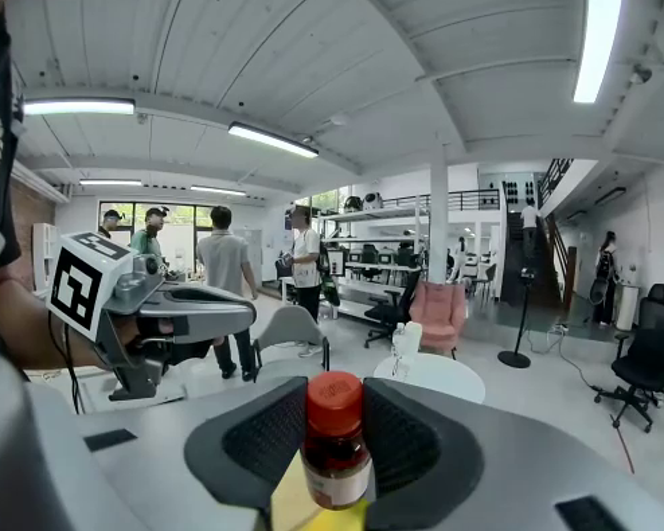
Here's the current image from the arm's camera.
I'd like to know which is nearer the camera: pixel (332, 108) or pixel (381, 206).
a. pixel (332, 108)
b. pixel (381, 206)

a. pixel (332, 108)

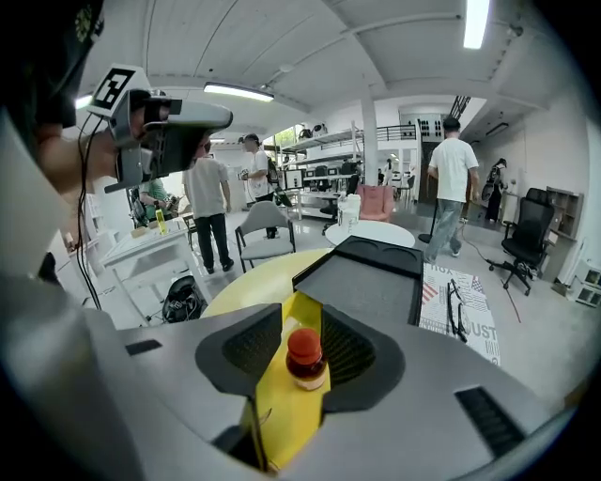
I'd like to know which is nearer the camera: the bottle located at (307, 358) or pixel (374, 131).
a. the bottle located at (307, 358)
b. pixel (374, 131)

a. the bottle located at (307, 358)

